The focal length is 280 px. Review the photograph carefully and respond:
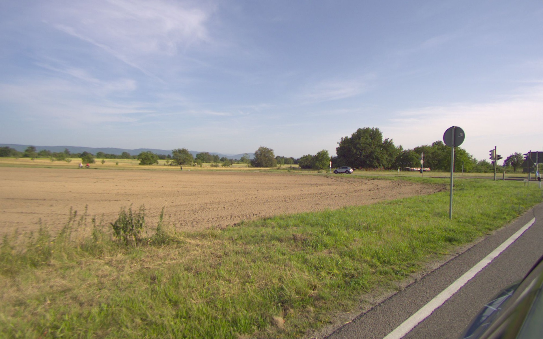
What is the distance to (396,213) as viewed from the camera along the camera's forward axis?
8.53 meters

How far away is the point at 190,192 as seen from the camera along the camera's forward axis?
18.6 metres

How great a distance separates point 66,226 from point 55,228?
1.18 ft

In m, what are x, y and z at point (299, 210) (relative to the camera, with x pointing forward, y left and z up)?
(12.39, -1.37, -1.87)

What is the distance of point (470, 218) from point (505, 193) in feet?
29.8

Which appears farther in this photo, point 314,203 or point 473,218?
point 314,203

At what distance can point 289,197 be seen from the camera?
15774 mm

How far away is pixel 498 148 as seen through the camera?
30.6 meters

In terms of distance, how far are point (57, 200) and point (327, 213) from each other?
576 inches

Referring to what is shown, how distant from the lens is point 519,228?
6856 mm

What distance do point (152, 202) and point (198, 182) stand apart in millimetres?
14910

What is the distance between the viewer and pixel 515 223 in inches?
292

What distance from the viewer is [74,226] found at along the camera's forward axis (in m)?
8.86

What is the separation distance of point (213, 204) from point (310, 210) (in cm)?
468

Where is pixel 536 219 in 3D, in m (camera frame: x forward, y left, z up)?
(8.04, -7.70, -1.46)

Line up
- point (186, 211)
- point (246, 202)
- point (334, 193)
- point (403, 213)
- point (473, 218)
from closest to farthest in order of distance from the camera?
point (473, 218) → point (403, 213) → point (186, 211) → point (246, 202) → point (334, 193)

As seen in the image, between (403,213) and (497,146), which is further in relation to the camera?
(497,146)

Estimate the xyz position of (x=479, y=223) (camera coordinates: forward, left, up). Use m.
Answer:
(7.43, -5.61, -1.45)

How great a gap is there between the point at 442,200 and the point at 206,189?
14.5 meters

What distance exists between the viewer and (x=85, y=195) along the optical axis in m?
17.1

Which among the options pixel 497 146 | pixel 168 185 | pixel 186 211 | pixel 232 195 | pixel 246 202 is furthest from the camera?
pixel 497 146

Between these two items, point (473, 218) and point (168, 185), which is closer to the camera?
point (473, 218)

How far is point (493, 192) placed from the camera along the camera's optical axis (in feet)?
49.1
